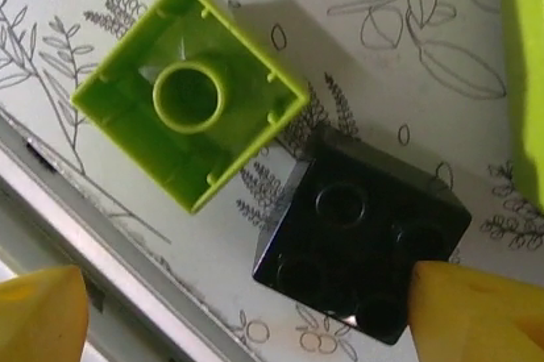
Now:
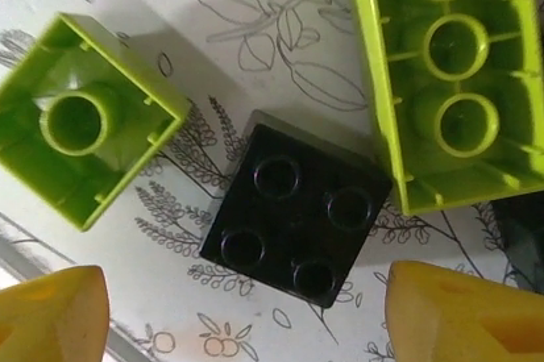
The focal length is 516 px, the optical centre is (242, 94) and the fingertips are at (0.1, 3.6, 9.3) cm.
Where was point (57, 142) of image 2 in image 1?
[166, 116]
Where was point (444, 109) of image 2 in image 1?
out of view
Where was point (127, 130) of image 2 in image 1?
[236, 108]
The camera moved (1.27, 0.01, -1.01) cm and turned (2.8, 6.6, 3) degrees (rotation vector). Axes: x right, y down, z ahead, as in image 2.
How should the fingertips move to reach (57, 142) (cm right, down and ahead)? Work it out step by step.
Same point in image 1: (166, 116)
Lens distortion: small
Corrected for the turn = (166, 116) rotated by (-2.8, -6.6, -3) degrees = (106, 148)
Parallax in x = 106 - 57 = 49 px
Pixels from centre = 106 - 242 = -136 px
Depth = (focal length * move right - pixels from centre * move ahead) / parallax = (516 * 1.27 - (-136) * (-1.01)) / 49 = (655.32 - 137.36) / 49 = 517.96 / 49 = 10.6 cm
Right of the camera = (x - centre x) * depth / focal length = (57 - 242) * 10.6 / 516 = -3.8 cm
Down from the camera = (y - centre y) * depth / focal length = (142 - 94) * 10.6 / 516 = 1.0 cm
From the fingertips = (right, down, depth) - fingertips = (-3.8, 1.0, 10.6) - (0.1, 3.6, 9.3) = (-3.9, -2.6, 1.3) cm
Between the fingers? no
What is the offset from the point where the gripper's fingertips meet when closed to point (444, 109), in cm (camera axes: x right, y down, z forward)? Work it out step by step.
Same point in image 1: out of view, so can't triangulate
Depth by eye ≈ 10.3 cm
Right of the camera = (x - centre x) * depth / focal length = (444 - 242) * 10.3 / 516 = 4.0 cm
Down from the camera = (y - centre y) * depth / focal length = (109 - 94) * 10.3 / 516 = 0.3 cm
From the fingertips = (right, down, depth) - fingertips = (4.0, 0.3, 10.3) - (0.1, 3.6, 9.3) = (3.9, -3.3, 1.0) cm
Between the fingers? no
